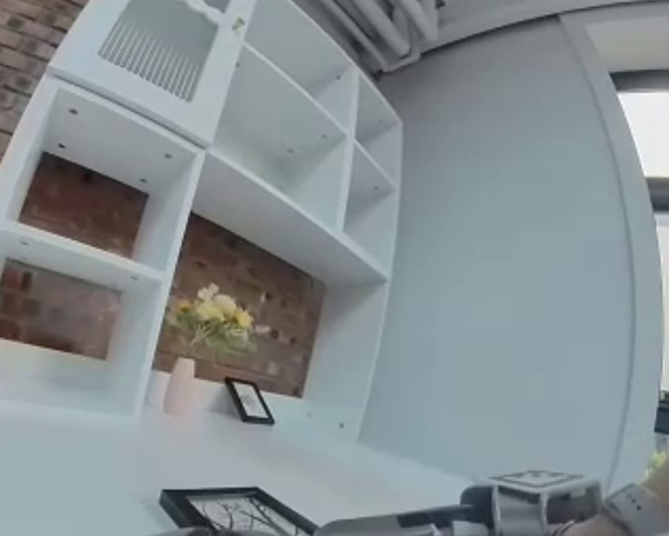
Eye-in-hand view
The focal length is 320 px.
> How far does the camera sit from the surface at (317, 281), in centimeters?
130.6 cm
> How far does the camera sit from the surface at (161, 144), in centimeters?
51.5 cm
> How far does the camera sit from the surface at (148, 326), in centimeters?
43.9 cm
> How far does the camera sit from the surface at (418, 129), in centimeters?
173.8 cm
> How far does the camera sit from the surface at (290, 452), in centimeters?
52.3 cm
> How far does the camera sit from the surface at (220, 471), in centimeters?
31.1 cm
